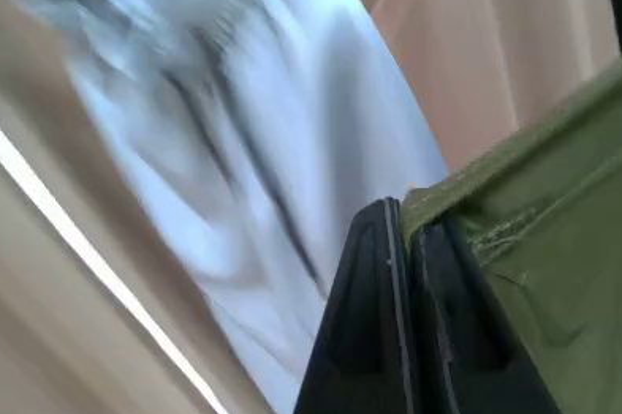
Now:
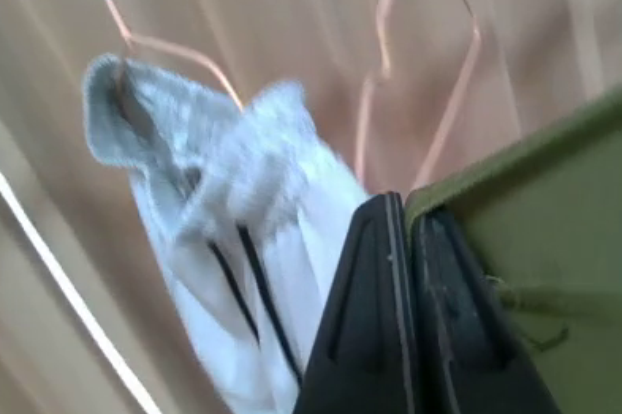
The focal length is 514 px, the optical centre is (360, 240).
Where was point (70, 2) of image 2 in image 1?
out of view
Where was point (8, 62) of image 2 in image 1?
out of view
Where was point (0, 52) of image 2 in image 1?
out of view
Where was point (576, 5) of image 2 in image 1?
out of view
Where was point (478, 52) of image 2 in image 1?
out of view
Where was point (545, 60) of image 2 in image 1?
out of view
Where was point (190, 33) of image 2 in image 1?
out of view
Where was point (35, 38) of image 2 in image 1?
out of view
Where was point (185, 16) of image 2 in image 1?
out of view
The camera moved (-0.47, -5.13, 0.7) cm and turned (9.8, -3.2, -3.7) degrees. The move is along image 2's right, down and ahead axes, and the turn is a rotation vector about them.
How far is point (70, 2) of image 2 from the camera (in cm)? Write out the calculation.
Match in image 1: out of view, so can't triangulate
Depth ≈ 54.3 cm
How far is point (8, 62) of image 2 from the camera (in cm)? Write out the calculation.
Match in image 1: out of view, so can't triangulate
Depth ≈ 54.5 cm
